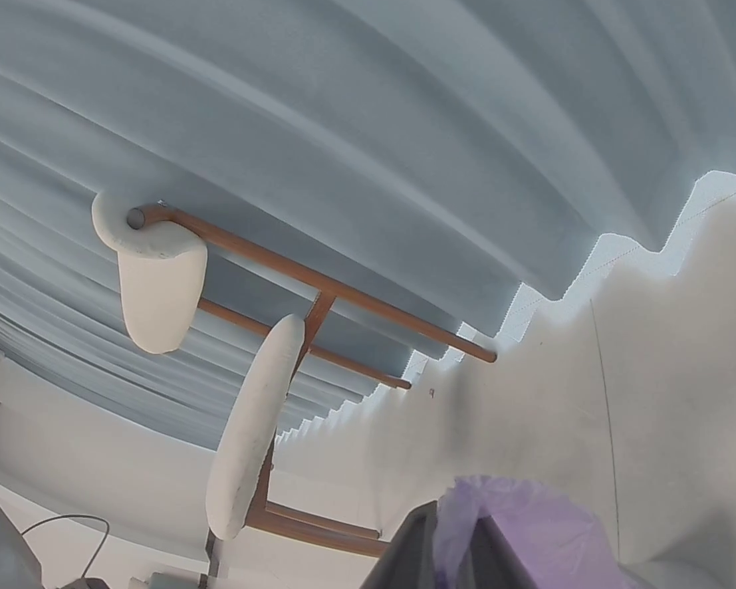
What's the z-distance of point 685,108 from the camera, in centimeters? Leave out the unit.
32.6
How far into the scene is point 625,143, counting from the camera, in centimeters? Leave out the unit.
35.8
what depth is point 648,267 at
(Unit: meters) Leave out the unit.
0.467
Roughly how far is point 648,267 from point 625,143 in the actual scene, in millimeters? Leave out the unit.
240
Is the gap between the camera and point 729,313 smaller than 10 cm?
no
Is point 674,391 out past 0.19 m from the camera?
yes
